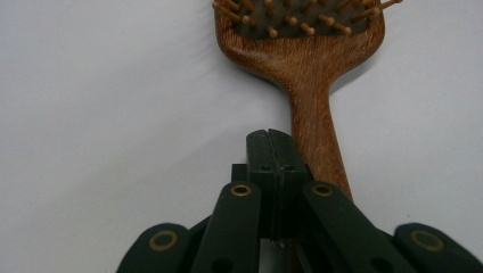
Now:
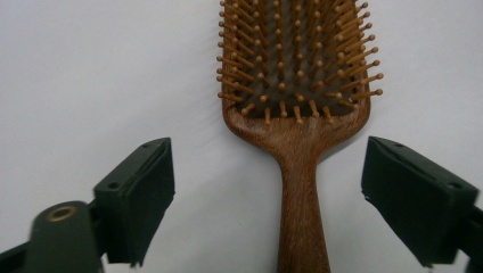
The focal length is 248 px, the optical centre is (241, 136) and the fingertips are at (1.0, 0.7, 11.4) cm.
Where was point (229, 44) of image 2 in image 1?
out of view
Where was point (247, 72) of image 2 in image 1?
out of view
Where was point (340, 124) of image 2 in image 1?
[353, 43]
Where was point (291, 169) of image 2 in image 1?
[301, 92]
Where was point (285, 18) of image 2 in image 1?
out of view
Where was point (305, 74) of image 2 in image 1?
out of view
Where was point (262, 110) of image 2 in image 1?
[264, 29]
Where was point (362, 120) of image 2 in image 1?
[377, 39]
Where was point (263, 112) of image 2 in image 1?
[265, 30]
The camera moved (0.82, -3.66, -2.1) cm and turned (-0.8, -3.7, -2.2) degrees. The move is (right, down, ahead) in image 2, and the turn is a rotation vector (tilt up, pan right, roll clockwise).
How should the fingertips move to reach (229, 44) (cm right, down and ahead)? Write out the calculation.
In image 1: out of view, so can't triangulate
Depth: about 13.0 cm
Right of the camera = (x - centre x) * depth / focal length = (229 - 241) * 13.0 / 248 = -0.6 cm
Down from the camera = (y - centre y) * depth / focal length = (44 - 136) * 13.0 / 248 = -4.8 cm
From the fingertips = (right, down, depth) - fingertips = (-0.6, -4.8, 13.0) - (1.0, 0.7, 11.4) = (-1.6, -5.5, 1.6) cm
Between the fingers? no
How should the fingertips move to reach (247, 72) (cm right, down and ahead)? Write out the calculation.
In image 1: out of view, so can't triangulate
Depth: about 13.7 cm
Right of the camera = (x - centre x) * depth / focal length = (247 - 241) * 13.7 / 248 = 0.3 cm
Down from the camera = (y - centre y) * depth / focal length = (72 - 136) * 13.7 / 248 = -3.5 cm
From the fingertips = (right, down, depth) - fingertips = (0.3, -3.5, 13.7) - (1.0, 0.7, 11.4) = (-0.7, -4.2, 2.3) cm
Between the fingers? no
